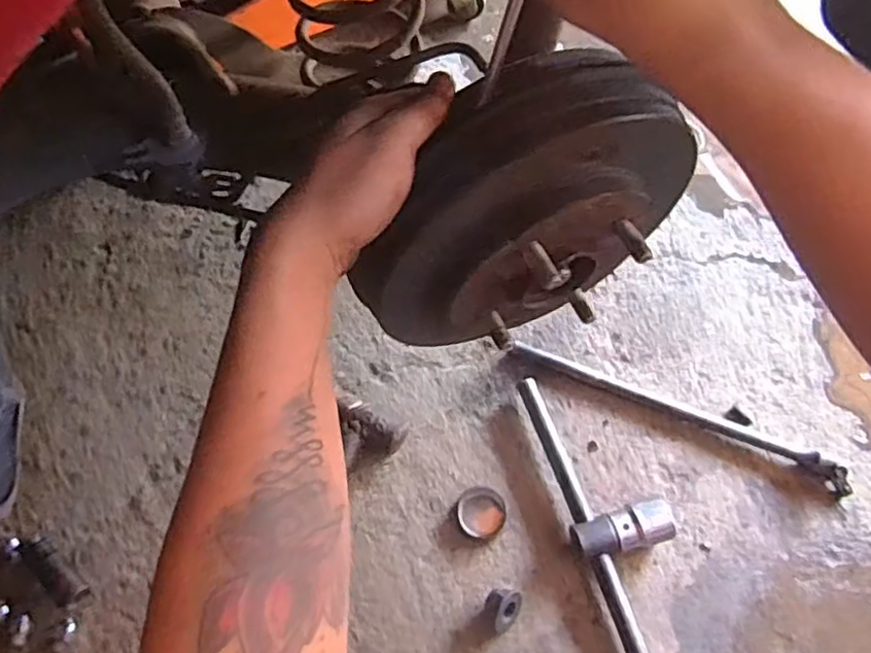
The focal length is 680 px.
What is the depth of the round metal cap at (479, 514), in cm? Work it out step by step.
Edges: (451, 512), (507, 512)
Real size ≈ 5.8 cm
Size in pixels = 507 − 451 = 56 px
Distance from the camera = focal length × real size ÷ size in pixels = 680 × 5.8 ÷ 56 = 70.4 cm
